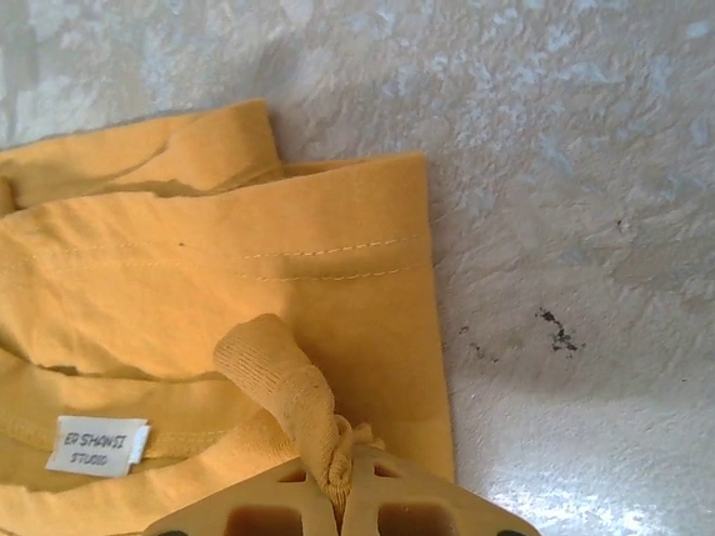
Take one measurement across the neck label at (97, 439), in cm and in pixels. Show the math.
True size ~ 1.6 cm
Edges: (96, 474), (99, 417)
Size in the image = sqrt((99 - 96)**2 + (474 - 417)**2) = 57 px
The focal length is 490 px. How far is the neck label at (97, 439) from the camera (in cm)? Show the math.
Depth = focal length * true size / size in the image = 490 * 1.6 / 57 = 13.8 cm
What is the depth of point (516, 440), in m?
0.11
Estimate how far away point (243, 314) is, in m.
0.13
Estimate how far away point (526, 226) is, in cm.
9.8
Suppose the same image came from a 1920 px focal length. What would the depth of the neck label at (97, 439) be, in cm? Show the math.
Depth = focal length * true size / size in the image = 1920 * 1.6 / 57 = 53.9 cm
